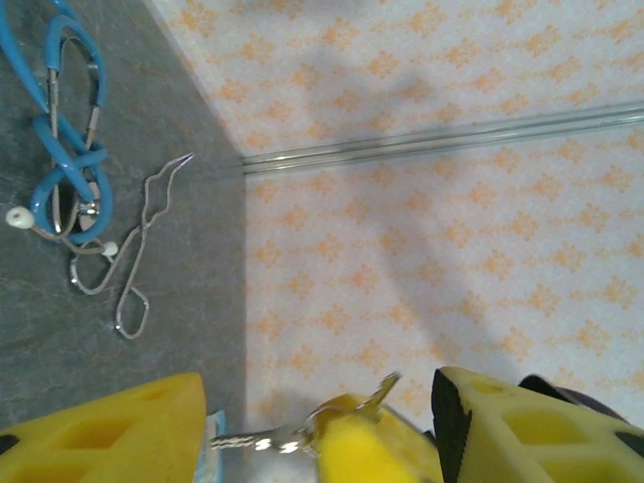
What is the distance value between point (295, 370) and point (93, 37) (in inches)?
22.51

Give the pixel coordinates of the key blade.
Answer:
[248,440]

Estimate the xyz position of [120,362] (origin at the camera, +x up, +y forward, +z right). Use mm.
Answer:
(-105, 343, -172)

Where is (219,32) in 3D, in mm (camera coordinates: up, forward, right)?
(294, 551, -136)

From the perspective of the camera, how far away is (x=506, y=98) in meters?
0.722

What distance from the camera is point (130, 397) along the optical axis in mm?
77

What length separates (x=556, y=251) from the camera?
0.714 meters

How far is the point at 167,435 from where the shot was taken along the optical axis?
2.78 inches

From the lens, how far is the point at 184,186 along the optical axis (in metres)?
0.514

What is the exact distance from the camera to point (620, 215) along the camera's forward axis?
717 millimetres

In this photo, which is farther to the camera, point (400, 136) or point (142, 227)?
point (400, 136)

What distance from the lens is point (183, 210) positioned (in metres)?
0.502

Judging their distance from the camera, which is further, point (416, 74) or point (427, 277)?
point (427, 277)

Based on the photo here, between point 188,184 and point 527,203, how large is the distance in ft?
2.020

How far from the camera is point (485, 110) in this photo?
29.46 inches

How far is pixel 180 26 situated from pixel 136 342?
1.382 ft

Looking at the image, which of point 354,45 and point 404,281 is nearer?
point 354,45

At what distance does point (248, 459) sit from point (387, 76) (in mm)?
665
